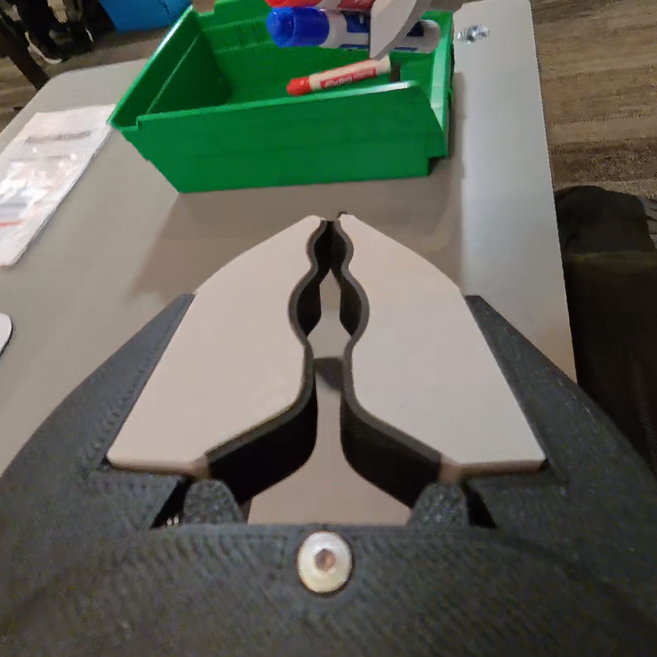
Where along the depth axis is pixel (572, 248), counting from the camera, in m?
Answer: 0.872 metres.
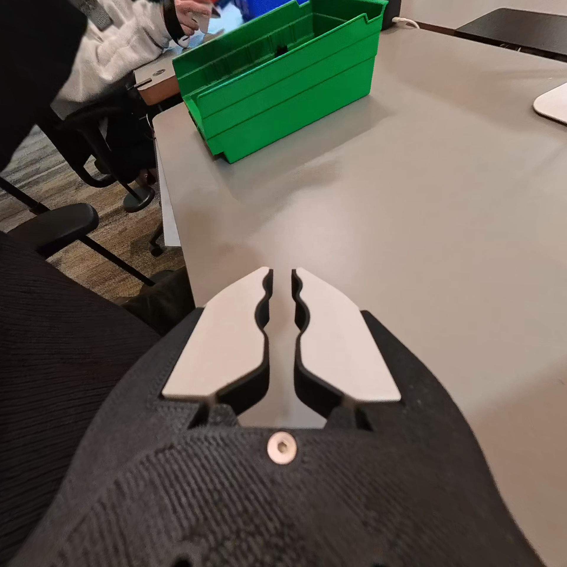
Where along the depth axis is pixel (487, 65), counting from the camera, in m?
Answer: 0.364 metres.
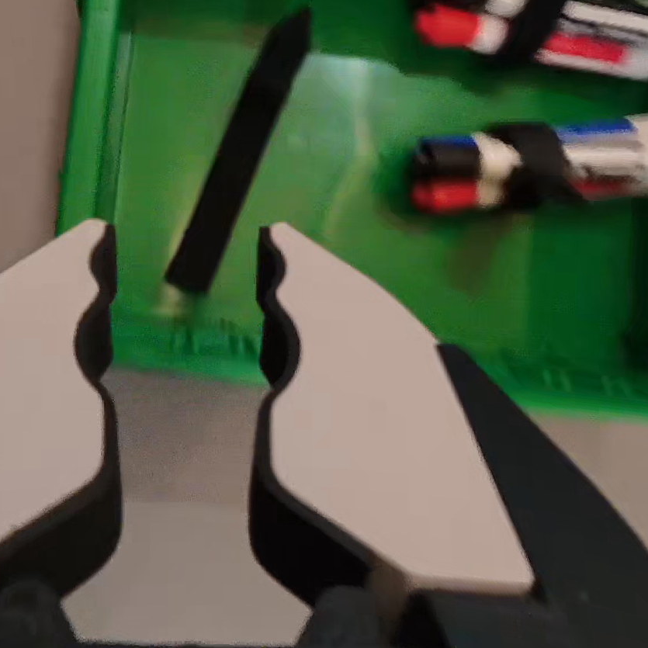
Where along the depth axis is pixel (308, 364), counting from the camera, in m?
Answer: 0.093 metres.
